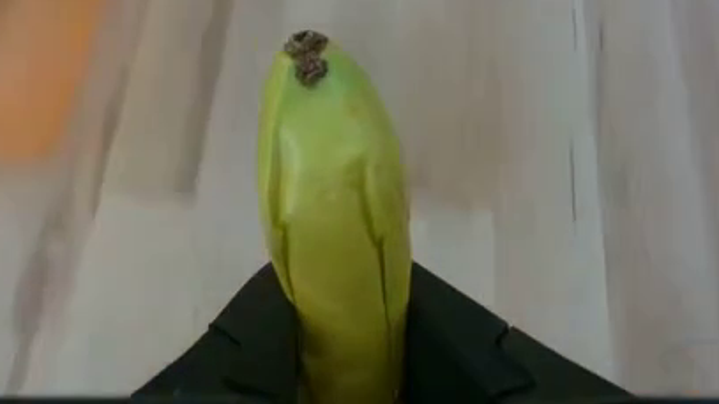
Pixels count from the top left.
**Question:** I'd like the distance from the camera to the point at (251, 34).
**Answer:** ~27.7 centimeters

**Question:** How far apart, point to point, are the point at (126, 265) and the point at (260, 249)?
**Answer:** ~5.7 centimeters

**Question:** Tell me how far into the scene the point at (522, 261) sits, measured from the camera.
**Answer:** ~25.1 centimeters

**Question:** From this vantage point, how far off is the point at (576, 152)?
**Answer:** ~27.0 centimeters

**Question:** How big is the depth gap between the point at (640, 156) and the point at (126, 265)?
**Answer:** ~3.9 centimeters

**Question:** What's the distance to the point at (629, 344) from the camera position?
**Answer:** ~24.3 centimeters

